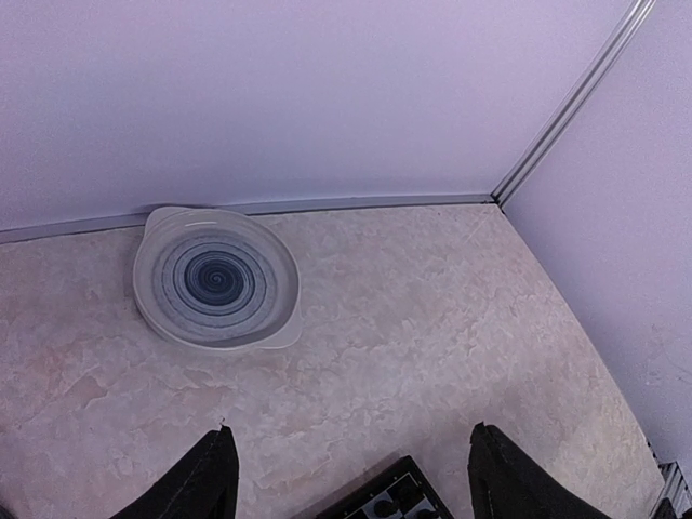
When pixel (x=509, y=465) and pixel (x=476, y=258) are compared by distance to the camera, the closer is pixel (x=509, y=465).
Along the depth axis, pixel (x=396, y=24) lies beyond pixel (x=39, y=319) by 8.8 cm.
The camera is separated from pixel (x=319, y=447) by 34.1 cm.
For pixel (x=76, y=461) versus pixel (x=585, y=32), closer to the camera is pixel (x=76, y=461).
